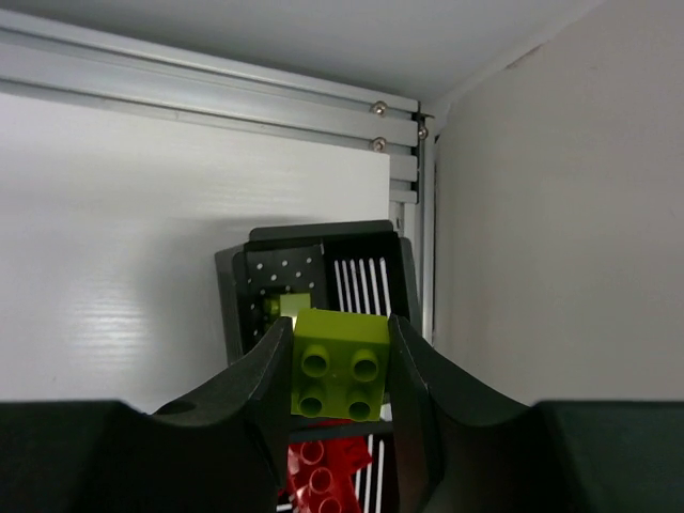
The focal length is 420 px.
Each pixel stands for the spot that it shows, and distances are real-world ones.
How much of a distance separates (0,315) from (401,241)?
216mm

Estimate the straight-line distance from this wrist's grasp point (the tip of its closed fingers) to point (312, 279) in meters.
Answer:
0.148

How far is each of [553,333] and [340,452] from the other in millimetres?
155

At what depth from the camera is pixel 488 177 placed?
32.6 cm

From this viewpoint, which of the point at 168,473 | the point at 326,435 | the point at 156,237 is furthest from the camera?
the point at 156,237

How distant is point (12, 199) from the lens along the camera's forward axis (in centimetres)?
22.5

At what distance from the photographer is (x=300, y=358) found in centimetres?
12.3

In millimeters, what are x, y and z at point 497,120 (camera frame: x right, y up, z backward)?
(113, 108, -319)

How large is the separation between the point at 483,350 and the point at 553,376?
0.065 m

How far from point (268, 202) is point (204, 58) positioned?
100 mm

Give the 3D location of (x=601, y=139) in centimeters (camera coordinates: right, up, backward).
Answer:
(14.5, 7.1, -24.1)

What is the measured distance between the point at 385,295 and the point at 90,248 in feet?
0.560

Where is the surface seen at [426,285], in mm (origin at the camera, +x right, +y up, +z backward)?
(67, -21, -368)

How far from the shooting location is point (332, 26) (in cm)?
26.4

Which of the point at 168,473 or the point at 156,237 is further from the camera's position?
the point at 156,237

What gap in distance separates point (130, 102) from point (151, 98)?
1.2cm

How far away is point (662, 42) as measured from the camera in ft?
0.694

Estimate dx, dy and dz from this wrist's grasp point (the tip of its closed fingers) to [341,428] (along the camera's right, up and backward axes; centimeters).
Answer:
(-0.1, -5.1, -3.5)

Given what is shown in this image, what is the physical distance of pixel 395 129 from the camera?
34.1 cm

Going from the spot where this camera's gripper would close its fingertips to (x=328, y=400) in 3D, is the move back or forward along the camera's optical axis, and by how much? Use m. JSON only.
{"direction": "back", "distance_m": 0.023}

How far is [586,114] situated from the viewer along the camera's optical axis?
0.250 metres

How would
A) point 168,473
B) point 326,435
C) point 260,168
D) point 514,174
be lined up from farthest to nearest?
point 514,174 > point 260,168 > point 326,435 > point 168,473

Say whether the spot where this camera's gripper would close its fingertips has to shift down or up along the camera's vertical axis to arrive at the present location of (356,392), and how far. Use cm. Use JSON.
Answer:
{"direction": "down", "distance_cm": 1.8}

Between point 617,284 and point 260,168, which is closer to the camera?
point 617,284

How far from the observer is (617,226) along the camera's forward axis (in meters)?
0.232

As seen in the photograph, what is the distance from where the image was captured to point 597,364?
0.790ft
